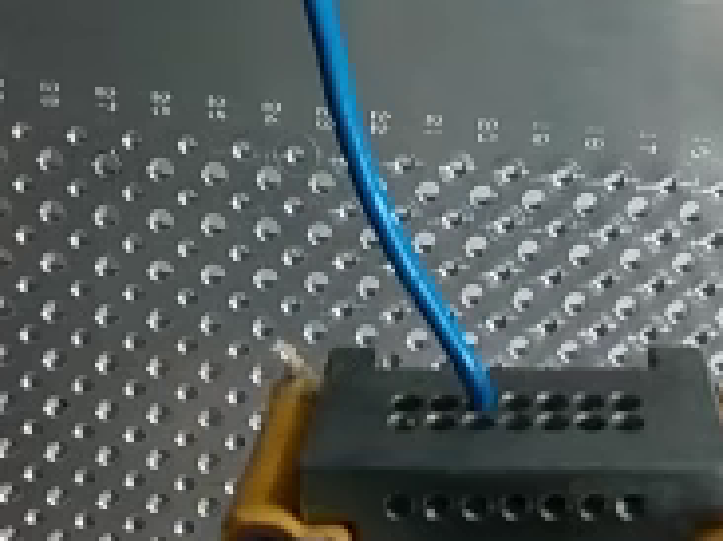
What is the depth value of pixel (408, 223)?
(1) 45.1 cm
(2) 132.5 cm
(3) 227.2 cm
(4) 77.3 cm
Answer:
(1)
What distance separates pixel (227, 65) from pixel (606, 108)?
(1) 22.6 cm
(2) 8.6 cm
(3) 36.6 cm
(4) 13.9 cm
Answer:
(4)
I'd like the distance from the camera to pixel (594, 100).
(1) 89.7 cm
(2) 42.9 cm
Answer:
(2)
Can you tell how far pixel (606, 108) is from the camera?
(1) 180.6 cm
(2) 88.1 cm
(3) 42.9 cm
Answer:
(3)
